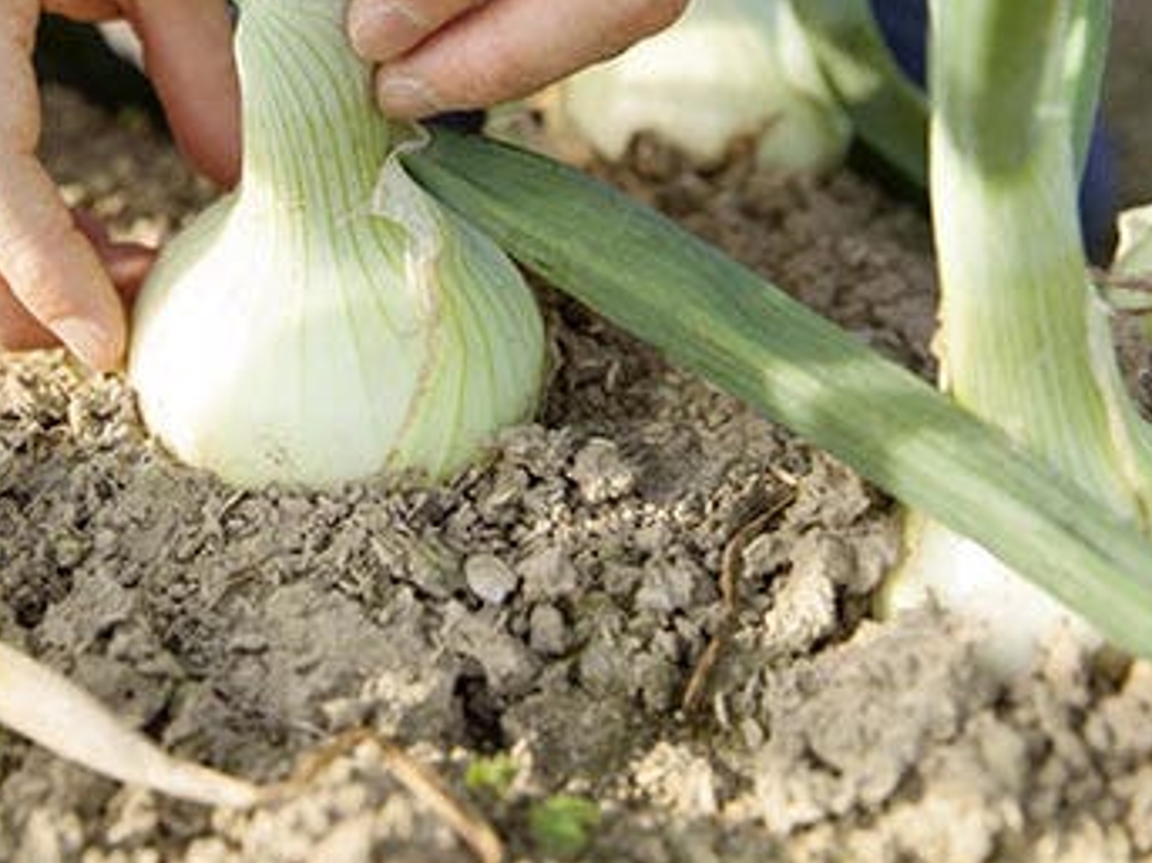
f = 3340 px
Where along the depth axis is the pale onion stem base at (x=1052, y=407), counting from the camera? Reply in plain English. The estimated depth of the pale onion stem base at (x=1052, y=407) from the camera is 775 mm.
